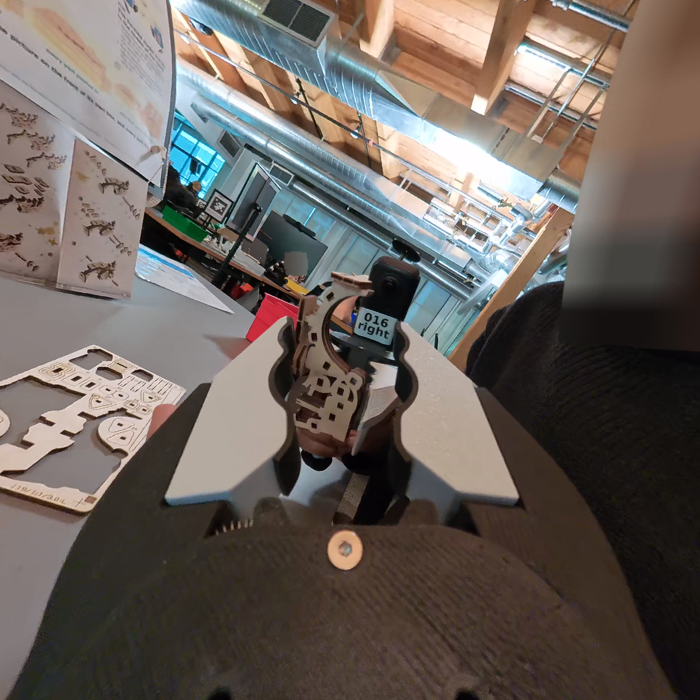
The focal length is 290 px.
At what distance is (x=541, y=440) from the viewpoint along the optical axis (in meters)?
0.23

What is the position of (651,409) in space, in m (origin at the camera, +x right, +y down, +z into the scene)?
(0.187, 0.037, 0.182)

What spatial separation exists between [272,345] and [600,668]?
0.10m

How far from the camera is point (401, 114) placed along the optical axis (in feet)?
8.43

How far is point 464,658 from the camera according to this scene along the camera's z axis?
3.9 cm

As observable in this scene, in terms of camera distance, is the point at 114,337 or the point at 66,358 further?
the point at 114,337

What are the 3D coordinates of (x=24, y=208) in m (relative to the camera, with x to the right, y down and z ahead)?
(-0.316, -0.137, 0.286)

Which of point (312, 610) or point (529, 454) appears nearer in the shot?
point (312, 610)

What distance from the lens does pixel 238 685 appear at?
37mm

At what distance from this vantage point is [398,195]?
15.502 ft

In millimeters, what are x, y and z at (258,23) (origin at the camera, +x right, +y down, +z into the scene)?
(-829, -2953, 2656)

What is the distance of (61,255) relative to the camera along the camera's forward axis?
1.056 ft

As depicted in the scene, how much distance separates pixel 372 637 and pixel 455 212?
5035 millimetres

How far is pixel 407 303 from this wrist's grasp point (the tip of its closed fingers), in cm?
13.3

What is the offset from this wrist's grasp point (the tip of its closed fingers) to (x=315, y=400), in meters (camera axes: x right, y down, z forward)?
(-0.019, 0.042, 0.008)

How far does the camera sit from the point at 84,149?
1.061 feet

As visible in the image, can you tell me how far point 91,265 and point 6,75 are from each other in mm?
170

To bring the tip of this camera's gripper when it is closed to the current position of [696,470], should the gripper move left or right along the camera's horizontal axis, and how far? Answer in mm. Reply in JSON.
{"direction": "right", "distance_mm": 184}

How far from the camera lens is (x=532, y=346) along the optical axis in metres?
0.27

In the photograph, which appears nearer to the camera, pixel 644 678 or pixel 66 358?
pixel 644 678

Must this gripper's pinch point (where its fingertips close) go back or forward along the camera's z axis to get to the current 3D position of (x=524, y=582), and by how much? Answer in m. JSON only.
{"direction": "back", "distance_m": 0.106}

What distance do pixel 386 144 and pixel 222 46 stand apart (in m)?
2.92

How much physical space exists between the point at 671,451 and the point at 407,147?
4947 mm

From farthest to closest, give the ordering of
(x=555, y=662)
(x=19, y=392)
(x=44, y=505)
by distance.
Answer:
1. (x=19, y=392)
2. (x=44, y=505)
3. (x=555, y=662)

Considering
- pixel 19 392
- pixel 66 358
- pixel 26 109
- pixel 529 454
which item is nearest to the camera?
pixel 529 454

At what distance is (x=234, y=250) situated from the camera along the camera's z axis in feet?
4.72

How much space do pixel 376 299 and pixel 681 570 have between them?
9.65 inches
